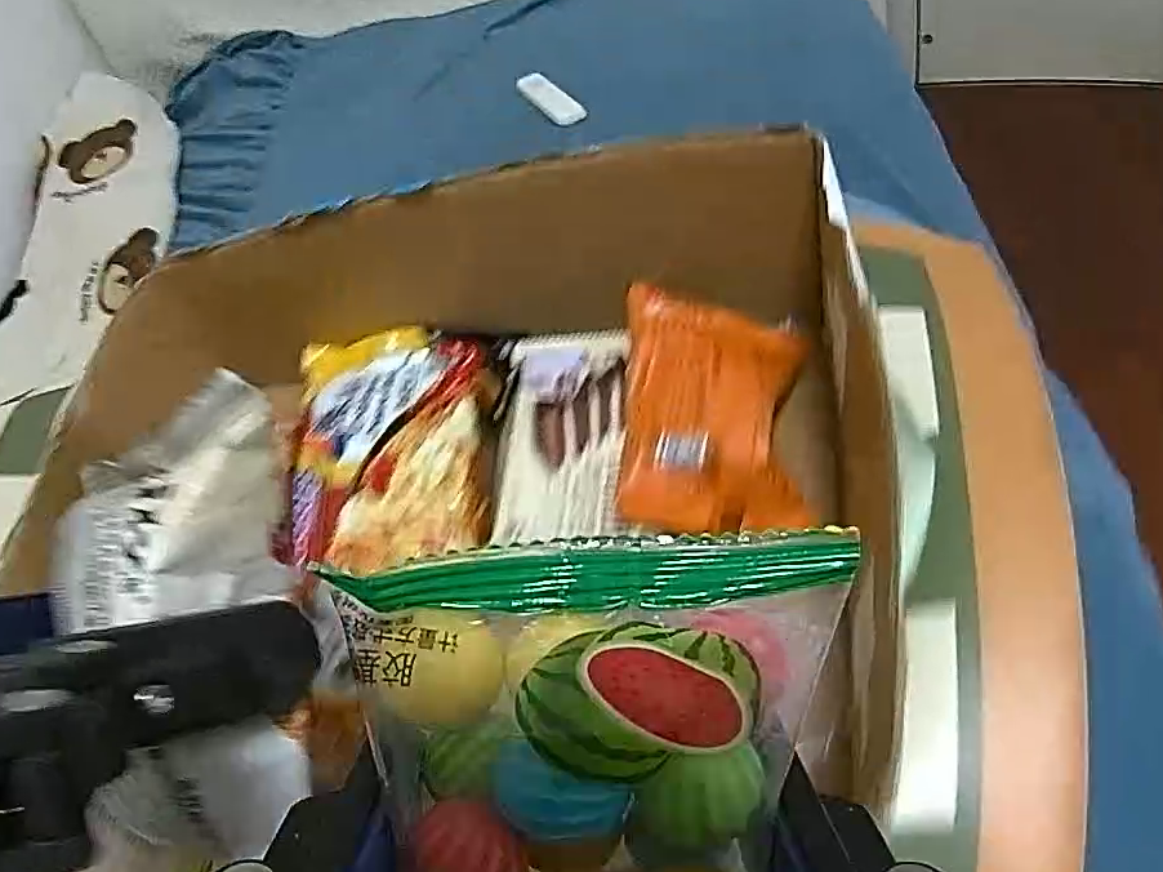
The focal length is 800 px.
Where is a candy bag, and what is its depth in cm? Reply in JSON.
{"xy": [584, 716], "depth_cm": 9.1}
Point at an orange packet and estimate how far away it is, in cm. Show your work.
Location: (707, 378)
Edge pixels: (625, 405), (774, 413)
Size in the image = √((774 - 625)² + (413 - 405)²) = 149 px
Actual size ≈ 5.6 cm
Distance = focal length · actual size / size in the image = 800 · 5.6 / 149 = 30.1 cm
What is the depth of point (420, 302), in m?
0.371
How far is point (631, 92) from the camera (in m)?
1.036
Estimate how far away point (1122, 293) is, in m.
1.197
